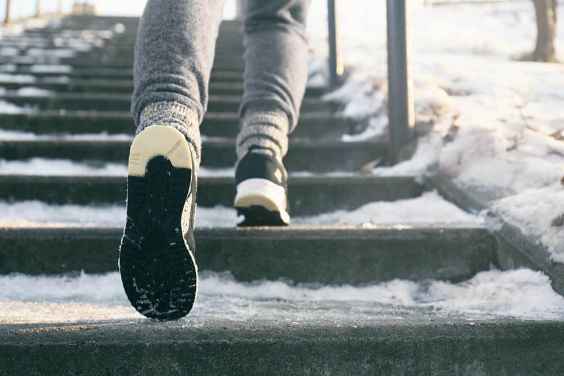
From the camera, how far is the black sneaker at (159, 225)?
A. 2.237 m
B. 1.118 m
B. 1.118 m

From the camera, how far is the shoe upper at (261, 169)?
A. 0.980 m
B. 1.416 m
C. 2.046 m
B. 1.416 m

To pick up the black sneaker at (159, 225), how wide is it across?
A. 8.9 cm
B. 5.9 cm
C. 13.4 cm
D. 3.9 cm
A. 8.9 cm

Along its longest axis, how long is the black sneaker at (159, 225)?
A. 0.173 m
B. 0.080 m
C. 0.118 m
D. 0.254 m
D. 0.254 m

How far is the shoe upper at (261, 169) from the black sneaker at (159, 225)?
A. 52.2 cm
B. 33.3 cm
B. 33.3 cm

